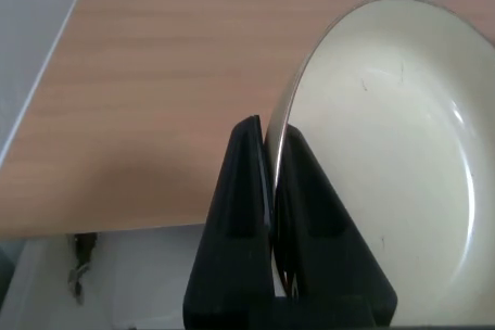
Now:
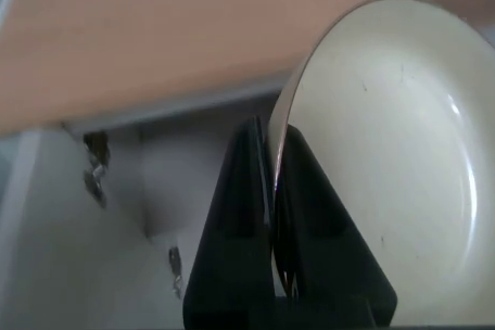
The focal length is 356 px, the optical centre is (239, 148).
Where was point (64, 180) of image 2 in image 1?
[55, 288]
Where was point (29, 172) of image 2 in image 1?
[27, 286]
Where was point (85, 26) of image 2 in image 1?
[102, 132]
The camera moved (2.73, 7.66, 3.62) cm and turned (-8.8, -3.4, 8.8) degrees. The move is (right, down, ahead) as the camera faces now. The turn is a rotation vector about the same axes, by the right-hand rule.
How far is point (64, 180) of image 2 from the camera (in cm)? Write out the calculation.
Match in image 1: (55, 288)
Lens distortion: small
With the camera's turn undone = (55, 288) rotated by (8.8, 3.4, -8.8) degrees = (107, 248)
Parallax in y = 248 - 180 = 68 px
Pixels from centre = 248 - 148 = 100 px
Depth = (focal length * move down - pixels from centre * move ahead) / parallax = (356 * 7.66 - 100 * 3.62) / 68 = (2726.96 - 362) / 68 = 2364.96 / 68 = 34.8 cm
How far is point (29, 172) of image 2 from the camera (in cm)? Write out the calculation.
Match in image 1: (27, 286)
Lens distortion: small
With the camera's turn undone = (27, 286) rotated by (8.8, 3.4, -8.8) degrees = (82, 250)
Parallax in y = 250 - 172 = 78 px
Pixels from centre = 250 - 148 = 102 px
Depth = (focal length * move down - pixels from centre * move ahead) / parallax = (356 * 7.66 - 102 * 3.62) / 78 = (2726.96 - 369.24) / 78 = 2357.72 / 78 = 30.2 cm
